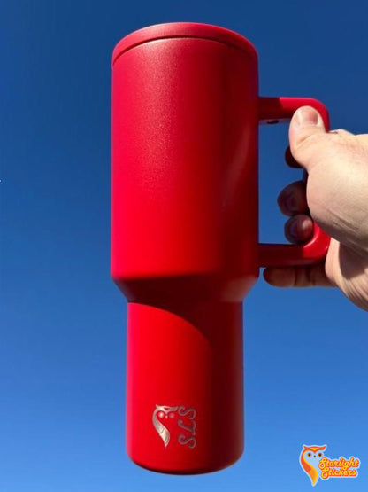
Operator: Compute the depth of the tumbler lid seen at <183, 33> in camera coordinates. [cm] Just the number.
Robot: 50.7
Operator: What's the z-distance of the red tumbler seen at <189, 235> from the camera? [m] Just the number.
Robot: 0.498
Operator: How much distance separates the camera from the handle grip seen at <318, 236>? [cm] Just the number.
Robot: 55.8
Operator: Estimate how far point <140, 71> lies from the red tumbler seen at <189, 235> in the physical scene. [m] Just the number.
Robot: 0.103
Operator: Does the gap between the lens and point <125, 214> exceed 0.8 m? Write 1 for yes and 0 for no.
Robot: 0
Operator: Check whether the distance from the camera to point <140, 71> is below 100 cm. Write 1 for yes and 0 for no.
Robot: 1
